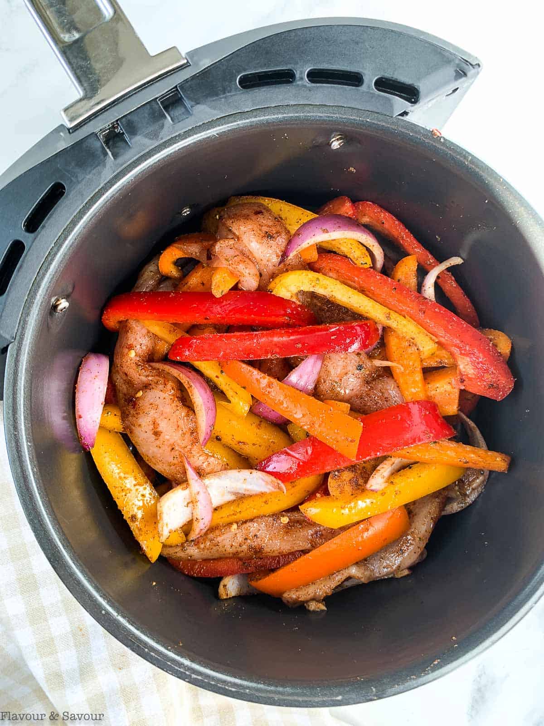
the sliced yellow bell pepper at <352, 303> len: 77 millimeters
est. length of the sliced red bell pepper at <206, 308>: 93 millimeters
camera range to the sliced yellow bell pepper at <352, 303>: 403 millimeters
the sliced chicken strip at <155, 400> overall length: 94 millimeters
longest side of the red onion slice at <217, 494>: 54 millimeters
